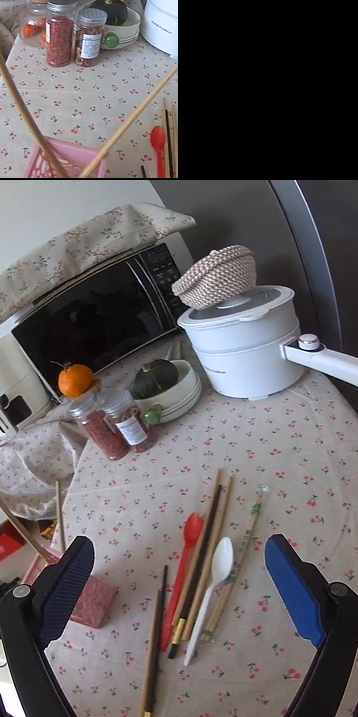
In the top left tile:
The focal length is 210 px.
(1) Find the depth of the red spoon at [159, 151]. Answer in cm. Use a full sentence.
Solution: Measured from the camera, the red spoon at [159, 151] is 31.4 cm away.
(2) What distance separates the pink perforated basket at [37, 168] from the camera? Answer in cm. Use a full sentence.
Solution: The pink perforated basket at [37, 168] sits 20.3 cm from the camera.
(3) Compared with the surface at [0, 119], is the surface at [2, 75] farther from the camera?
Solution: no
(4) Distance from the surface at [30, 101] to the red spoon at [159, 151]? Answer in cm. Use a full sentence.
Solution: A straight line from the red spoon at [159, 151] to the surface at [30, 101] would be 24.8 cm long.
(5) nearer the camera? the surface at [66, 14] or the surface at [73, 65]
Use a full sentence.
Solution: Of the surface at [66, 14] and the surface at [73, 65], the camera is closer to the surface at [66, 14].
(6) The surface at [57, 63] — depth? Answer in cm. Use a full sentence.
Solution: The z-distance from the camera to the surface at [57, 63] is 45.7 cm.
(7) How far is the surface at [0, 119] located from the pink perforated basket at [37, 168]? Answer in cm. Use a full sentence.
Solution: The estimated distance from the pink perforated basket at [37, 168] to the surface at [0, 119] is 18.3 cm.
